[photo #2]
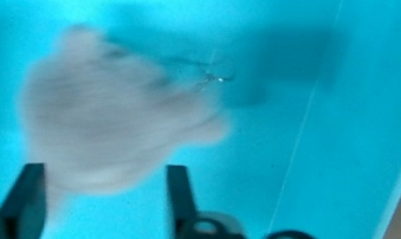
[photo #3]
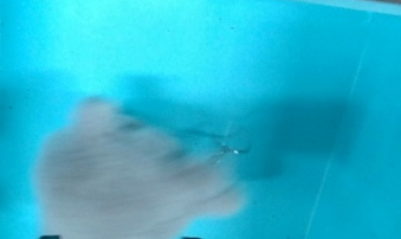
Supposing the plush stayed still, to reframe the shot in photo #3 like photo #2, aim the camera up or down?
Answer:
down
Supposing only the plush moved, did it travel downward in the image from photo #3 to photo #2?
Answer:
no
